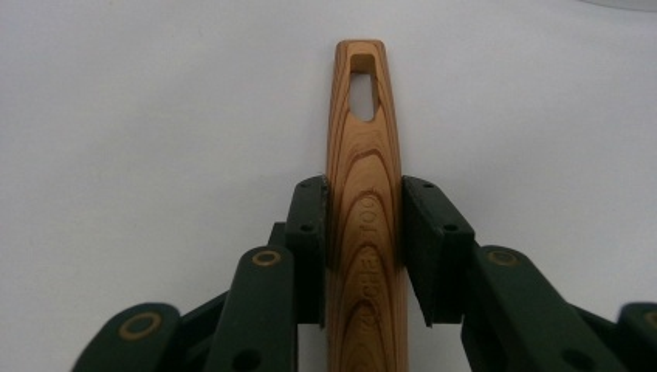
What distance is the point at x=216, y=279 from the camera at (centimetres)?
10.8 centimetres.
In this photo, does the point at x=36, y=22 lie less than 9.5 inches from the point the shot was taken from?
Yes.
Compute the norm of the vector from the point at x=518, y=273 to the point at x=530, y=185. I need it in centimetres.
5.9 centimetres.
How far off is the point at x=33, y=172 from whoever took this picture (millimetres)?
111 millimetres.
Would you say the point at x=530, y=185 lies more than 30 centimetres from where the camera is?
No.
